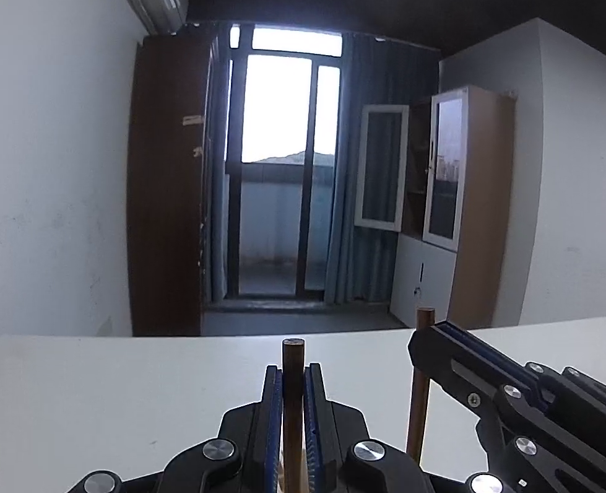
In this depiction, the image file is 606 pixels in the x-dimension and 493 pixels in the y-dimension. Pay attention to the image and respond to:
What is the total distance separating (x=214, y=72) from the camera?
2.298 metres

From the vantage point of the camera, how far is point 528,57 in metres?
1.934

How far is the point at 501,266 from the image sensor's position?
7.553 feet

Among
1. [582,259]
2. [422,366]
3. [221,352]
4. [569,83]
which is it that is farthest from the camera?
[582,259]

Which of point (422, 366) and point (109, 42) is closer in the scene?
point (422, 366)

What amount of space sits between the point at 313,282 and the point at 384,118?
1.589 m

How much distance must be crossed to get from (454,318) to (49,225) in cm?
228.9

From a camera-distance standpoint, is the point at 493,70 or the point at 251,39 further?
the point at 251,39

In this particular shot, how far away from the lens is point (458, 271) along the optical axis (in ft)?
7.434

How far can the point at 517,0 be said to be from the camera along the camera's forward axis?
6.265 feet

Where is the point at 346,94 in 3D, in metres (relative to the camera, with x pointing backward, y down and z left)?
(-3.056, -1.299, -0.370)

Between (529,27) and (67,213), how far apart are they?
9.161ft

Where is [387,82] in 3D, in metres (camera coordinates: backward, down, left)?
(-3.059, -1.445, -0.732)

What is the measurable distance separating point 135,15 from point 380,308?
291.3 centimetres

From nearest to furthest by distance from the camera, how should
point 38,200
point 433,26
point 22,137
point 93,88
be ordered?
point 22,137
point 38,200
point 93,88
point 433,26

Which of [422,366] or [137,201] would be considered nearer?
[422,366]

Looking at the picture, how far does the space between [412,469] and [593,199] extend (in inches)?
109.76

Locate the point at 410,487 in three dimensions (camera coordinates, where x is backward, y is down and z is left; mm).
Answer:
(-65, 49, -23)

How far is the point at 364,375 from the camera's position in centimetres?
69.5

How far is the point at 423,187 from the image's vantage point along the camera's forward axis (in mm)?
2766

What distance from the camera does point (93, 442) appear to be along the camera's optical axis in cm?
43.2

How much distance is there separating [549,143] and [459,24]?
134.9cm

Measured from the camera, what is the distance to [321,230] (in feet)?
11.170
